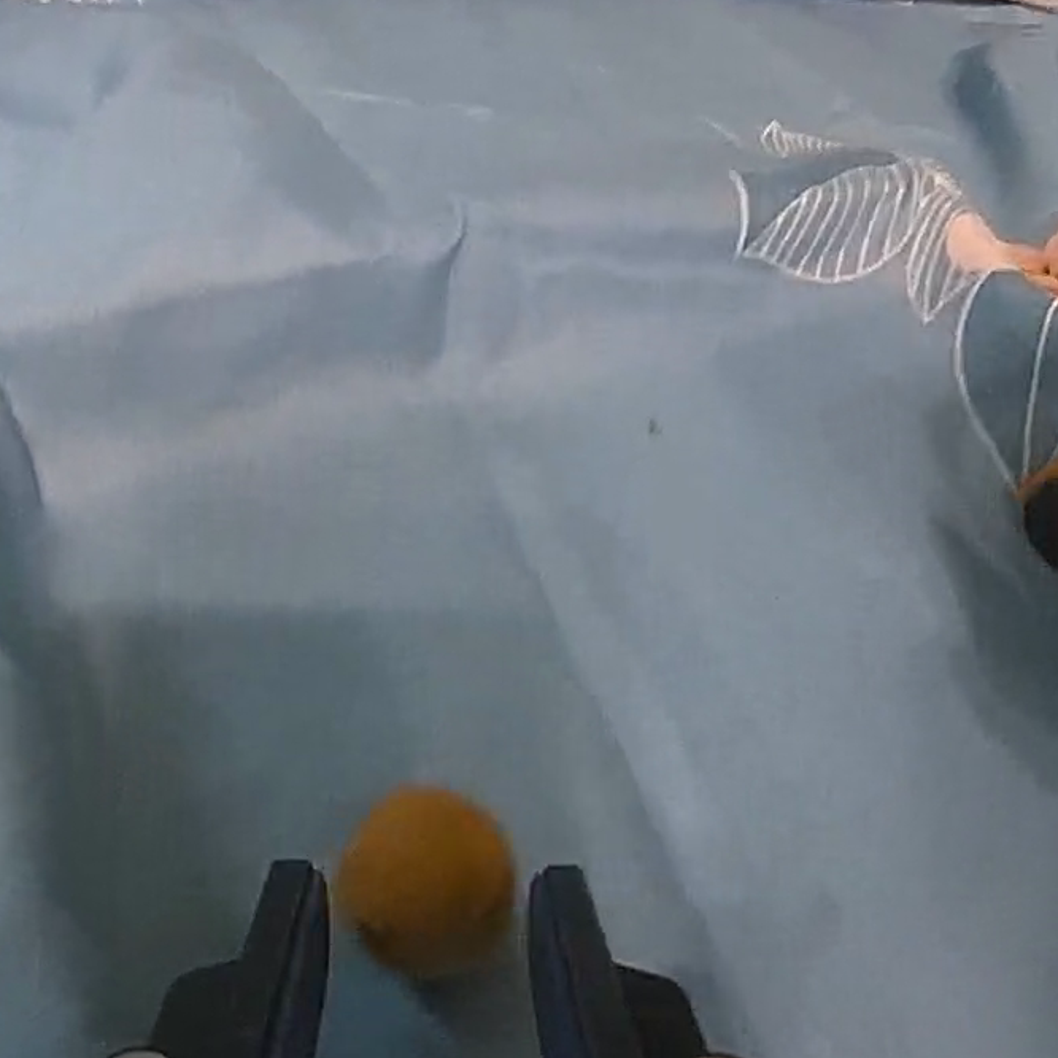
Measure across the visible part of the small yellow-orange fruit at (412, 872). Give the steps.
True size ≈ 2.3 cm
Opposite edges: (354, 833), (505, 934)
Apparent size = √((505 − 354)² + (934 − 833)²) = 182 px
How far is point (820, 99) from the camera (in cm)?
33.6
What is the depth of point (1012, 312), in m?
0.228
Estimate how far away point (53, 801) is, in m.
0.119
